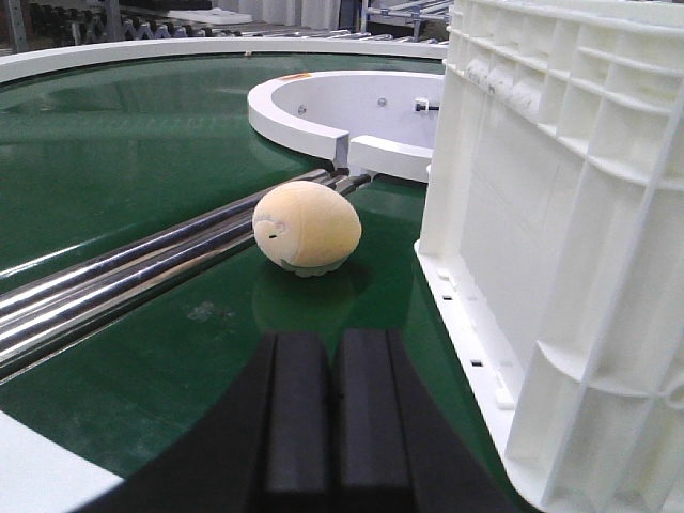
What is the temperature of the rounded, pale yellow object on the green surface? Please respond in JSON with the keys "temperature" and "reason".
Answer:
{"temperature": null, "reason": "The temperature of the object cannot be determined from a photo."}
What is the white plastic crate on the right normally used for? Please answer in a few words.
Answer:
Storing and carrying items.
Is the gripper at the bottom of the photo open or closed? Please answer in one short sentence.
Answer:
The gripper appears to be closed, with its two dark fingers side by side.
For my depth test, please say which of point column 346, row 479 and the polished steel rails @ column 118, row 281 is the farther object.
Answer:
The polished steel rails @ column 118, row 281.
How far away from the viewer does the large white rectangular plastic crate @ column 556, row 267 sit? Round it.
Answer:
Approximately 23 centimetres.
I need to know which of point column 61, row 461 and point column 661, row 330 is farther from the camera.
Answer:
Point column 61, row 461.
